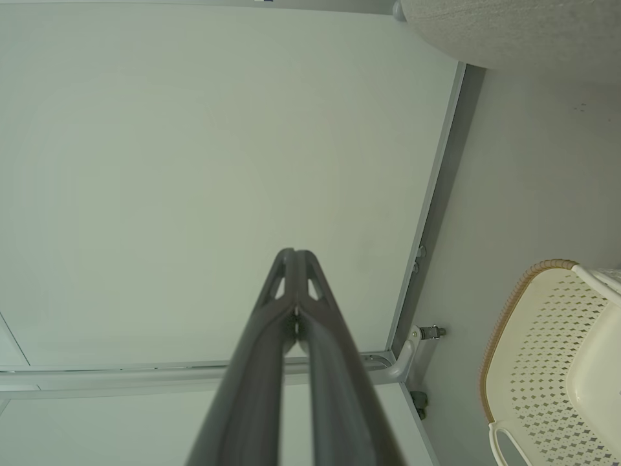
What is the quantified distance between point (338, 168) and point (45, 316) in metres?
0.920

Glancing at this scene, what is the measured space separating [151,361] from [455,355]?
894 mm

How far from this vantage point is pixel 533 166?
598mm

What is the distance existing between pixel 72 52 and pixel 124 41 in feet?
0.342

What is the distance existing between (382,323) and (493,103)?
673mm

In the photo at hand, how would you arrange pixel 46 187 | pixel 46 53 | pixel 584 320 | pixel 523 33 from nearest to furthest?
pixel 523 33
pixel 584 320
pixel 46 53
pixel 46 187

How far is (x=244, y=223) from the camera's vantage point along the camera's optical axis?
78.5 cm

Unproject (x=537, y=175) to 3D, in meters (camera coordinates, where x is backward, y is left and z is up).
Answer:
(-0.587, -0.404, 0.103)

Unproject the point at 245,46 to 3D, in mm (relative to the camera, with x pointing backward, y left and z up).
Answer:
(-604, 126, 363)

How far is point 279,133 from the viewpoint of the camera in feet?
2.270

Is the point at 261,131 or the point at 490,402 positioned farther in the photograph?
the point at 261,131

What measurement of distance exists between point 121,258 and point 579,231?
0.947 metres

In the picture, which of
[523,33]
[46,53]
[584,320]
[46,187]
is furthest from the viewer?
[46,187]

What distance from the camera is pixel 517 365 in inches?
19.51

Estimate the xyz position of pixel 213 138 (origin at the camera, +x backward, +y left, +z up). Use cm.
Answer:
(-67.6, 21.1, 20.5)

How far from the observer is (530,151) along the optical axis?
0.602 metres

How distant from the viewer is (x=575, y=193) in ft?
1.697

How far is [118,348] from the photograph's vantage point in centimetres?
93.1

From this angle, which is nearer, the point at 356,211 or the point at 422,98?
the point at 422,98

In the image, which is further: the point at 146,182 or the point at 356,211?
the point at 356,211

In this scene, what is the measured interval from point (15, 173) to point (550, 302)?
1.028 m

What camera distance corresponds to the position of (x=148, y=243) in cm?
77.2

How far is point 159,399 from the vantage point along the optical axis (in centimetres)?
84.4
